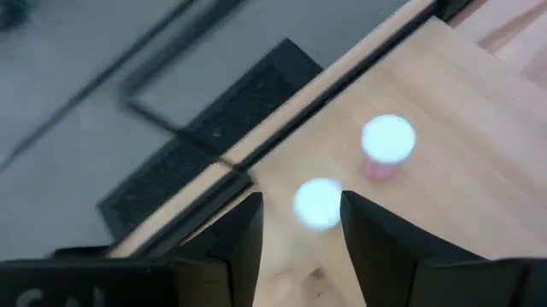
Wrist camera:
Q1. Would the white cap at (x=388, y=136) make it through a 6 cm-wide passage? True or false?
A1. true

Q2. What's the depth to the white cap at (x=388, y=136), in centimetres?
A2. 14.3 cm

